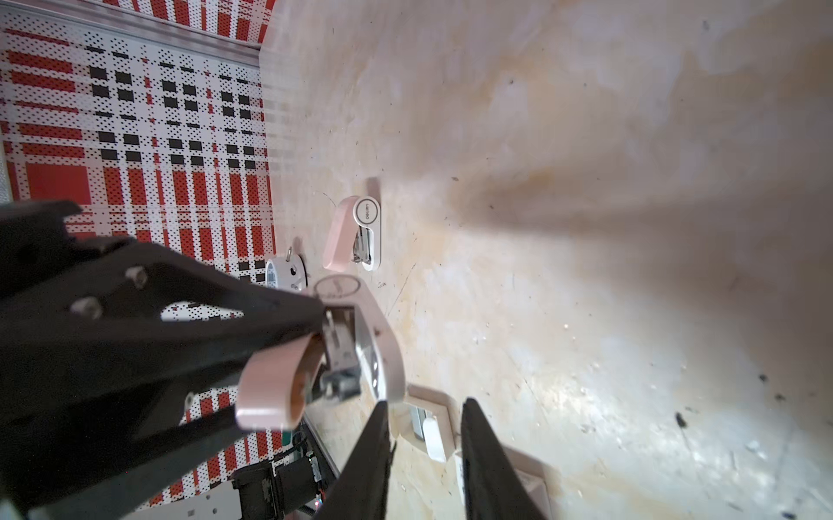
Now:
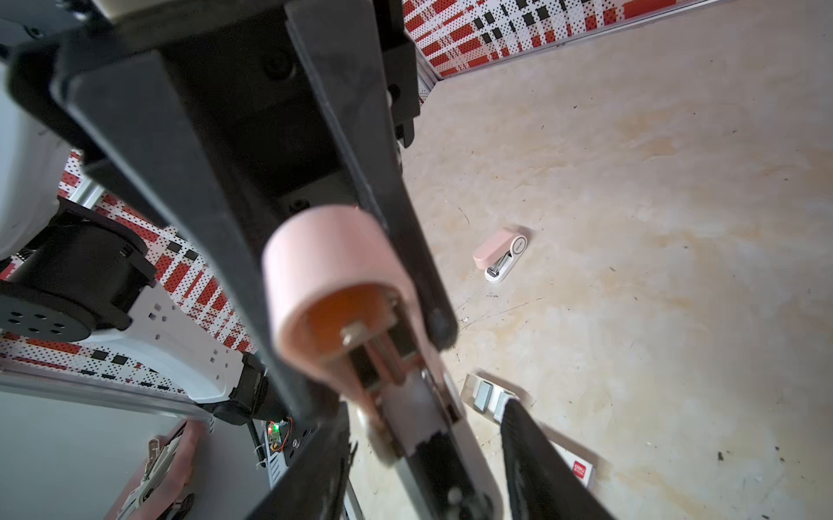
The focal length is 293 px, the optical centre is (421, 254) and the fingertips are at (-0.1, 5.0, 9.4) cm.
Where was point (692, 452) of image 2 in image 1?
[642, 424]
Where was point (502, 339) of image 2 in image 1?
[408, 337]
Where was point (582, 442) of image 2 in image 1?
[518, 446]
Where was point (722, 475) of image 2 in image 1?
[694, 451]
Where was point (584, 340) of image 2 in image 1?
[468, 300]
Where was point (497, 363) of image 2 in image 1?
[415, 369]
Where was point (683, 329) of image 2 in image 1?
[559, 222]
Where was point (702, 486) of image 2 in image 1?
[674, 476]
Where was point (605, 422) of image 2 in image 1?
[529, 410]
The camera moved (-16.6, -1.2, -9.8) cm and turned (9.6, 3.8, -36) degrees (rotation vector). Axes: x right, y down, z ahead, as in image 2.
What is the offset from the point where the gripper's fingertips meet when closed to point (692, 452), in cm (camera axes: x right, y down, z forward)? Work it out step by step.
Same point in image 1: (642, 424)
Lens distortion: small
Without the rotation = (642, 424) rotated by (-9.6, -3.8, 36) degrees = (474, 597)
Parallax in x = 474 - 692 = -218 px
Pixels from centre = 474 - 421 = 53 px
Depth = (focal length * move right - pixels from centre * move ahead) / parallax = (293 * (-16.6) - 53 * (-9.8)) / (-218) = (-4863.8 - (-519.4)) / (-218) = -4344.4 / (-218) = 19.9 cm
Right of the camera ≈ 18.5 cm
Down from the camera ≈ 12.7 cm
Offset = (right, down, depth) - fingertips = (18.5, 12.7, 19.9) - (-0.1, 5.0, 9.4) = (18.6, 7.7, 10.5) cm
Between the fingers? no
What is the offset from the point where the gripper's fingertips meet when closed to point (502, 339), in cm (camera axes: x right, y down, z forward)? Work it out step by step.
Same point in image 1: (408, 337)
Lens distortion: small
Without the rotation = (408, 337) rotated by (-9.6, -3.8, 36) degrees = (323, 359)
Parallax in x = 323 - 502 = -179 px
Pixels from centre = 323 - 421 = -98 px
Depth = (focal length * move right - pixels from centre * move ahead) / parallax = (293 * (-16.6) - (-98) * (-9.8)) / (-179) = (-4863.8 - 960.4) / (-179) = -5824.2 / (-179) = 32.5 cm
Right of the camera ≈ 9.0 cm
Down from the camera ≈ 8.9 cm
Offset = (right, down, depth) - fingertips = (9.0, 8.9, 32.5) - (-0.1, 5.0, 9.4) = (9.1, 3.9, 23.1) cm
Between the fingers? no
